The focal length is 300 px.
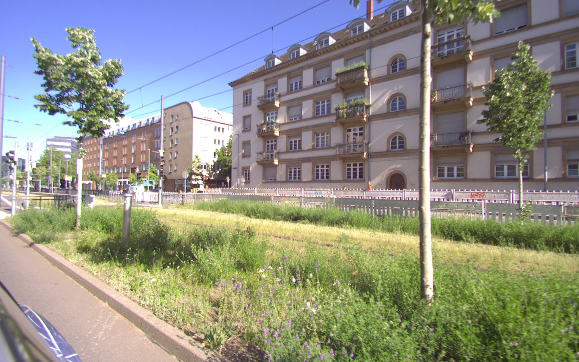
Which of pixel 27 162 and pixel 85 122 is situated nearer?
pixel 85 122

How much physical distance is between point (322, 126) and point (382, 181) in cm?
815

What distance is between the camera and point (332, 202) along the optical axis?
1555 cm

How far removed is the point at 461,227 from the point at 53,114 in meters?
13.1

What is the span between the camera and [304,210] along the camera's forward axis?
14.1 metres

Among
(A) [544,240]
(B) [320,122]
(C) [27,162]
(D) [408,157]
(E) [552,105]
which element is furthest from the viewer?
(B) [320,122]

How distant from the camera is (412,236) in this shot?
10.1 m

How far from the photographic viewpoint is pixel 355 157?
1067 inches

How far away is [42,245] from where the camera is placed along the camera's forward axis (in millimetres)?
7007

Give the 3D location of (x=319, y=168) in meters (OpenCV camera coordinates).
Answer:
(3.41, -1.07, 30.04)

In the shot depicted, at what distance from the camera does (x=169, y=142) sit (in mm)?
67853

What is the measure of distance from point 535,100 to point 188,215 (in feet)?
52.6

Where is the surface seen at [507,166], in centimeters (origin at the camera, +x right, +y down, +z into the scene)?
(1462, -90, 1981)

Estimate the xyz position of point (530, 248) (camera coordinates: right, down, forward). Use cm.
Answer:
(664, 180, 813)

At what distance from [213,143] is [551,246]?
62.1m

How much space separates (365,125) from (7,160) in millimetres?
24221

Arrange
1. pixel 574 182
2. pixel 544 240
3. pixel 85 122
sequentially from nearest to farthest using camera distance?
pixel 544 240, pixel 85 122, pixel 574 182

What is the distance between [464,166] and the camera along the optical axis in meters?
21.5

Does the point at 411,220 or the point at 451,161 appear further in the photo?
the point at 451,161

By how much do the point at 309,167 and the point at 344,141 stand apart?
14.8 ft

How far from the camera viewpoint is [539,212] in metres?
10.1

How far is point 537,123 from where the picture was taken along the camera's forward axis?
9245 mm

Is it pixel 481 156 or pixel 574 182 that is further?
pixel 481 156
